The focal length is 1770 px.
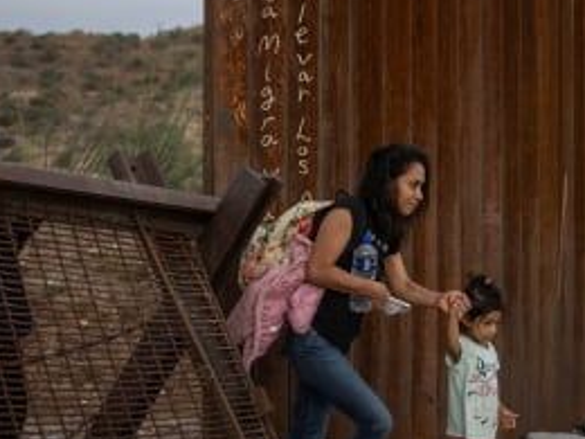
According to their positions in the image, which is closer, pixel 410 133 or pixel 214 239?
pixel 214 239

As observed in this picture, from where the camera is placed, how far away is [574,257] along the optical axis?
9.43 meters

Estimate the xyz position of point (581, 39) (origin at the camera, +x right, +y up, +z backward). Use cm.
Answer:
(156, 97, -951)

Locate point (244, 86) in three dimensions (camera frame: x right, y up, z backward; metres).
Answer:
(-0.20, 0.55, -7.29)

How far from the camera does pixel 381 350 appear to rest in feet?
25.7

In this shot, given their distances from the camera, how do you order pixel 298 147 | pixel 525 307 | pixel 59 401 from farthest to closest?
1. pixel 525 307
2. pixel 298 147
3. pixel 59 401

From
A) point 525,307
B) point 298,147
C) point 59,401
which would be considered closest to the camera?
point 59,401

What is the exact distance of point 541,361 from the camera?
358 inches

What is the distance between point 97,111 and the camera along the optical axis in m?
50.0

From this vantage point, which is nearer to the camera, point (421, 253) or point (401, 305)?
point (401, 305)

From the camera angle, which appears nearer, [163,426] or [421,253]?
[163,426]

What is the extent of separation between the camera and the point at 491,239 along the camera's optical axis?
334 inches

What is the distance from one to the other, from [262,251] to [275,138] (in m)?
0.94

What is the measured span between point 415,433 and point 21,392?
9.36 ft

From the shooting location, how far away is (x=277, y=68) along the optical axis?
7.37 metres

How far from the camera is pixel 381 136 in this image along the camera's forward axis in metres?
7.82

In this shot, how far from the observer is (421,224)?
8032 millimetres

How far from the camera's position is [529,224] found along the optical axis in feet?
29.2

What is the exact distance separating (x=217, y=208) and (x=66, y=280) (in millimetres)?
804

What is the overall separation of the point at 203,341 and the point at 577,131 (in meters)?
3.97

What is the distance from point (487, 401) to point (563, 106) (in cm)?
307

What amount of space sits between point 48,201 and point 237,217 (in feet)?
2.38

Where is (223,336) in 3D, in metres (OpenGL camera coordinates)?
(-0.24, -0.40, -6.10)
